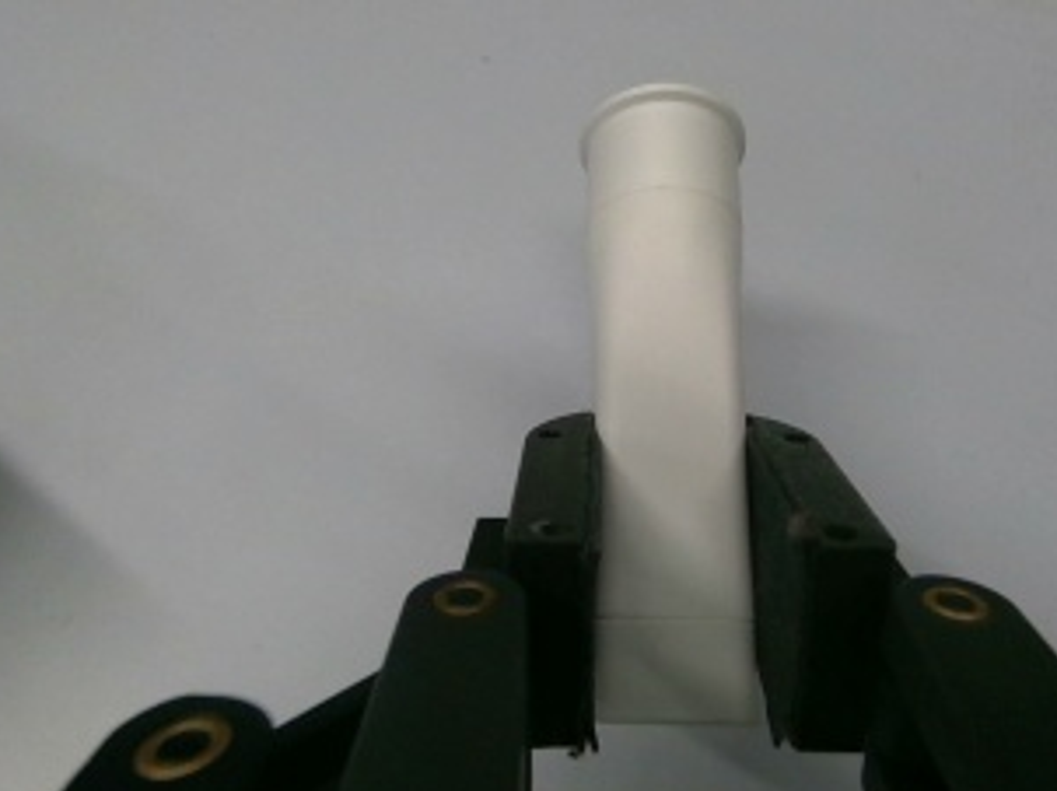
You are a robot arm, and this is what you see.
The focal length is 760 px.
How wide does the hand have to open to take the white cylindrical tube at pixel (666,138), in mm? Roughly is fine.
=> 19mm.
